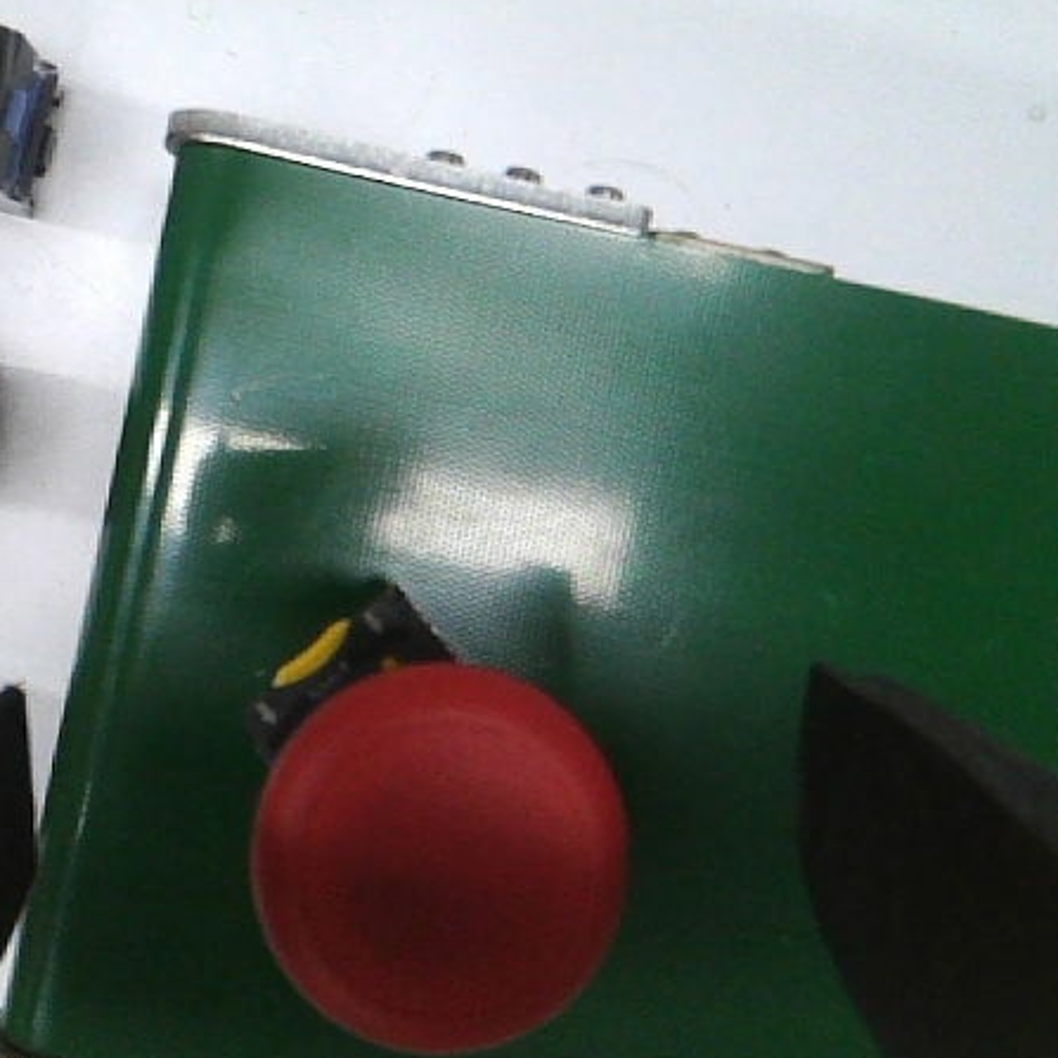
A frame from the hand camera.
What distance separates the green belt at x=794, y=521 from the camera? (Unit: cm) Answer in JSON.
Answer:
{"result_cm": 19.6}
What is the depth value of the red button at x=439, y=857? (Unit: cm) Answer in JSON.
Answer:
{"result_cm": 11.8}
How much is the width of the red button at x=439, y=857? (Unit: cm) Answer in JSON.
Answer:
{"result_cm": 3.9}
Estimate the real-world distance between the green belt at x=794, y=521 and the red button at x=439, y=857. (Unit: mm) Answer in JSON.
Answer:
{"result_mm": 104}
